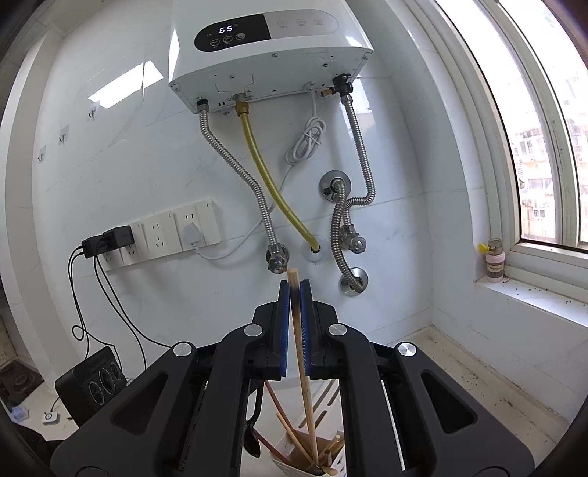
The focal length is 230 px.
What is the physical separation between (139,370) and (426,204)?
0.892 metres

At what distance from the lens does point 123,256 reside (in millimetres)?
411

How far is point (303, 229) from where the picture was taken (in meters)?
0.405

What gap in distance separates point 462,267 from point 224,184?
20.41 inches

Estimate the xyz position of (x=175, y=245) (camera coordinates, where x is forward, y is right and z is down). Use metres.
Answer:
(0.419, -0.240, 0.028)

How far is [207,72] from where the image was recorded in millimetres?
258

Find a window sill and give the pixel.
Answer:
(532, 293)

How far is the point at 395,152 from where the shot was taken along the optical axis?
44.7 centimetres

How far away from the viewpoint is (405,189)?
0.458 meters

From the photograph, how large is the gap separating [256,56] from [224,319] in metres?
0.499

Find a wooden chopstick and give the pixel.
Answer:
[303,374]

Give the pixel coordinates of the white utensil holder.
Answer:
(339, 464)

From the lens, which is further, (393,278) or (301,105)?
(393,278)

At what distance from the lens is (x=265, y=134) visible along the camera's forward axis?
41.7 cm

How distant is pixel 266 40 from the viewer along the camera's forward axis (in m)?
0.245

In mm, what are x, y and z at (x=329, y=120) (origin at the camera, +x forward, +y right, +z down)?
(427, 76, -233)

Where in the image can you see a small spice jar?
(494, 257)

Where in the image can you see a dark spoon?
(253,440)

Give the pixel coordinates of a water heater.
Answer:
(265, 55)

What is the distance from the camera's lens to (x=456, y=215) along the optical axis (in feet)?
1.205

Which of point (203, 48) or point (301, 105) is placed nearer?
point (203, 48)

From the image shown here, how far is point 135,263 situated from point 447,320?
0.759 metres

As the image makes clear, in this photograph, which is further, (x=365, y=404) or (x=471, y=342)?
(x=471, y=342)
